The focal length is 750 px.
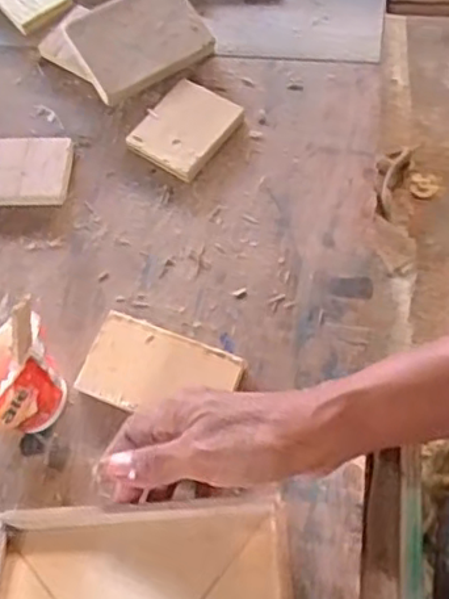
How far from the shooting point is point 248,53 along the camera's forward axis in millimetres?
600

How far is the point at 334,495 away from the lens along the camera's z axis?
1.515ft

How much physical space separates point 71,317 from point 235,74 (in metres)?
0.24

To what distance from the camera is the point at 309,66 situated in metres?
0.59

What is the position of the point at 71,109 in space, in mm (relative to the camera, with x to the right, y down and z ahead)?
(-124, -154, 593)

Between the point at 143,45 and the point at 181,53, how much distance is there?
3.3cm

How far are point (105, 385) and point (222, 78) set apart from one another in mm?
267

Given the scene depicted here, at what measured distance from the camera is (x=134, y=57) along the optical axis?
1.921 ft

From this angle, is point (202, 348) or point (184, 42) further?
point (184, 42)

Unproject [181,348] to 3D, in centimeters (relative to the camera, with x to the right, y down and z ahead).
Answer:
(-2.7, 3.0, 48.7)

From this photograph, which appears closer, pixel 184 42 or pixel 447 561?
pixel 447 561

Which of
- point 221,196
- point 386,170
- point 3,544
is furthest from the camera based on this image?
point 386,170

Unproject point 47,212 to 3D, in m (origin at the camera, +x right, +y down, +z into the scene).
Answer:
(-0.132, -0.065, 0.553)

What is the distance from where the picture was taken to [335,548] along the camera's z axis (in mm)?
450

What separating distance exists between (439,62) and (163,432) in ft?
5.18

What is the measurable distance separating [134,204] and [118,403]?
151 millimetres

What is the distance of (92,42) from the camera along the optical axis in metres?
0.58

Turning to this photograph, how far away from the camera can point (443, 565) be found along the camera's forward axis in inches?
20.26

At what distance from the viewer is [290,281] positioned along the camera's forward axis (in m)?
0.51

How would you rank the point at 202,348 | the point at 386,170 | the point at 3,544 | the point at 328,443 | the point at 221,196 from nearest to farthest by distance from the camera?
the point at 328,443, the point at 3,544, the point at 202,348, the point at 221,196, the point at 386,170

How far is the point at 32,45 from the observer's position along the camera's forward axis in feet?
2.05

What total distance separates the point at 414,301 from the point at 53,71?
3.171 feet

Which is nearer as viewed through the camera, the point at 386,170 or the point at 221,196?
the point at 221,196
